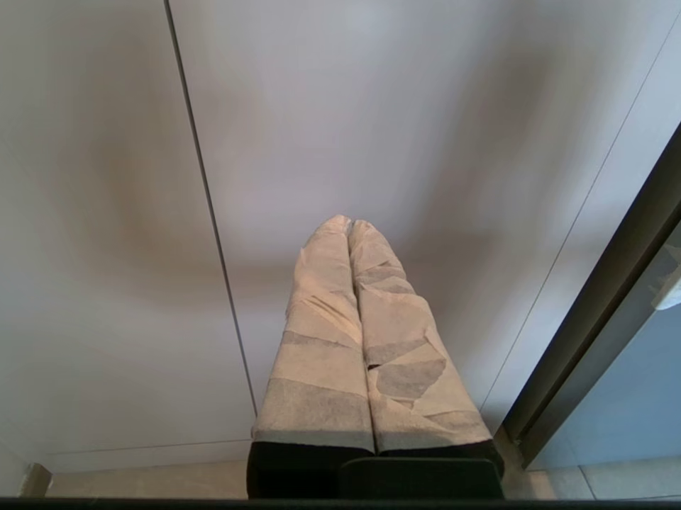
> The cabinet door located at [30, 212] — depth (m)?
0.491 metres
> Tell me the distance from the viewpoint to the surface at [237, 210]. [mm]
529 millimetres
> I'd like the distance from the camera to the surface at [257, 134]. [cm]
46.4 centimetres
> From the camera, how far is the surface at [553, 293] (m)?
0.727 metres
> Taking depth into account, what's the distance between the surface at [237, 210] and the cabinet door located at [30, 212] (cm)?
23.1 centimetres
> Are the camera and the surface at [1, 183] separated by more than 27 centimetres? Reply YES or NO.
YES
